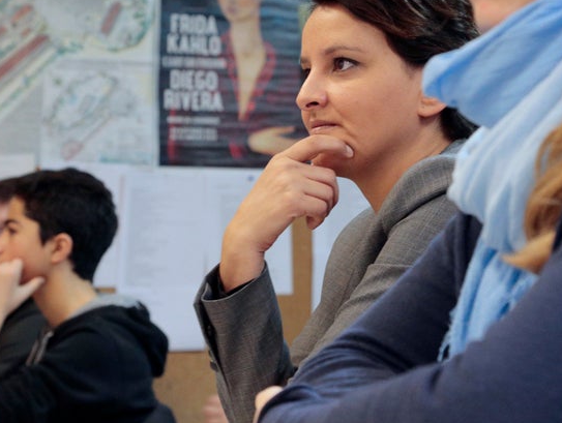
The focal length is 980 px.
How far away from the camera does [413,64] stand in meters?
1.38

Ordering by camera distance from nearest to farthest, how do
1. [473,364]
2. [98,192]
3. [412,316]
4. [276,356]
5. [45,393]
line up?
[473,364], [412,316], [276,356], [45,393], [98,192]

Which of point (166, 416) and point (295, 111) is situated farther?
point (295, 111)

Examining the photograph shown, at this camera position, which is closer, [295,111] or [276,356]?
[276,356]

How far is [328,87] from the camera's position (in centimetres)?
138

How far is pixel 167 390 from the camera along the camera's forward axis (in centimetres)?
299

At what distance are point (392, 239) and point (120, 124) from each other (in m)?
1.96

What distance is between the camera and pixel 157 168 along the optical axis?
3.03m

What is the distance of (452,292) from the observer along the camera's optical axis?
2.43 feet

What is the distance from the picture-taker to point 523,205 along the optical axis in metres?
0.60

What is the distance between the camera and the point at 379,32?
138 cm

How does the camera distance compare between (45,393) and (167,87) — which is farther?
(167,87)

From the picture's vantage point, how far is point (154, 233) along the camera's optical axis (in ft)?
9.85

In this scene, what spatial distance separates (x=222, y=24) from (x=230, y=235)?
192cm

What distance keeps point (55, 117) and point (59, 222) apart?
1.50ft

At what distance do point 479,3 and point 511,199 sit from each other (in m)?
0.17

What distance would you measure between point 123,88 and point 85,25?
23cm

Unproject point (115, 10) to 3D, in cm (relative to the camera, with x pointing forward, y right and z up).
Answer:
(302, -51, 62)

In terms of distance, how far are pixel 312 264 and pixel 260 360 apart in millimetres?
1868

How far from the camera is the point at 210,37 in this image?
309 cm

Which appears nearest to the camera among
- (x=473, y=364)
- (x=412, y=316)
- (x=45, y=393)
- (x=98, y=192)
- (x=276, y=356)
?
(x=473, y=364)

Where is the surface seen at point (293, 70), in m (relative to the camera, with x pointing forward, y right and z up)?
(3.15, 0.04, 0.45)

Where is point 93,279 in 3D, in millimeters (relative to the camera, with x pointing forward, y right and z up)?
(2842, -542, -198)
